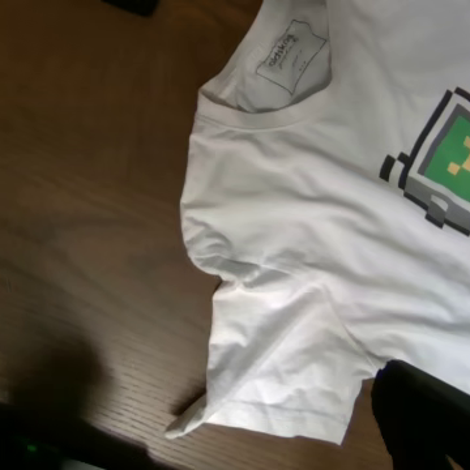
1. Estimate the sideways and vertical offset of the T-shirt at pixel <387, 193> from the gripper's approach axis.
178 mm right and 54 mm down
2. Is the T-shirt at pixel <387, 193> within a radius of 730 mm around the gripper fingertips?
Yes
